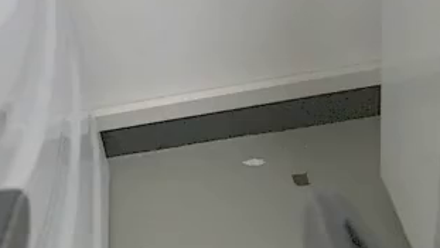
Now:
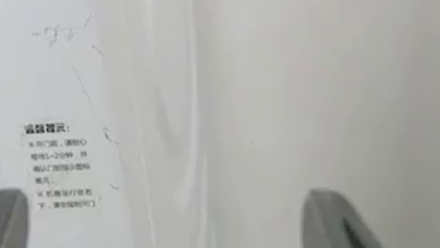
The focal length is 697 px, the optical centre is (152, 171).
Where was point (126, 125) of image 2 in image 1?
out of view
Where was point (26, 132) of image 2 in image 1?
out of view
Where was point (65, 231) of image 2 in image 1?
out of view
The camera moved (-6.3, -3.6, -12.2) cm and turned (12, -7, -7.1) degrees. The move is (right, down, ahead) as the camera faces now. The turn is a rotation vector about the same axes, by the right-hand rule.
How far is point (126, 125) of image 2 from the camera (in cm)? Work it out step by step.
Same point in image 1: out of view, so can't triangulate
Estimated depth ~ 35.2 cm
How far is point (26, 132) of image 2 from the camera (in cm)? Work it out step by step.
Same point in image 1: out of view, so can't triangulate
Estimated depth ~ 33.9 cm
